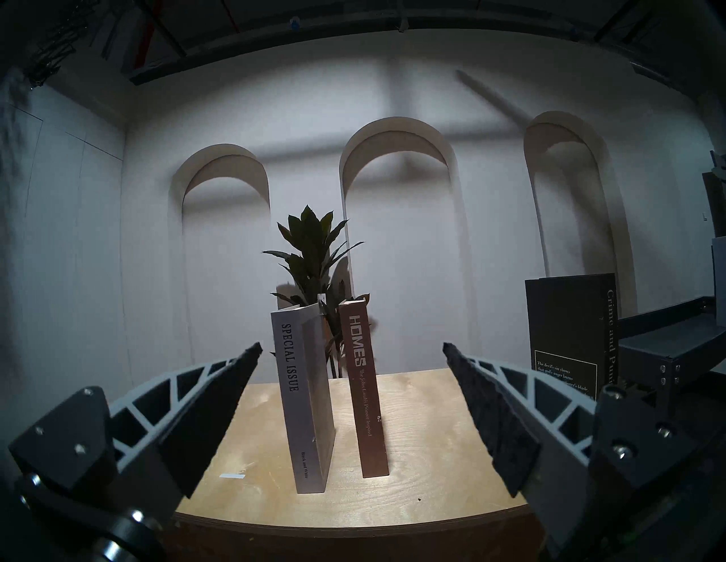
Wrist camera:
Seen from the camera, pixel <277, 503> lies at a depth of 0.35 metres.
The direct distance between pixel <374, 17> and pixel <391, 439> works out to 2.68 metres.
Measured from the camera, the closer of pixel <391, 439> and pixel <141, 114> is pixel <391, 439>.
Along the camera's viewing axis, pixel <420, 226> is 1.96 metres out.
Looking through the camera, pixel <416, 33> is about 1.83 metres away.
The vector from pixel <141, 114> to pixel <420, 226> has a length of 2.43 metres.
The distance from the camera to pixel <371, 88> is 1.84 metres.
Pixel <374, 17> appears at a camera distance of 1.82 metres.
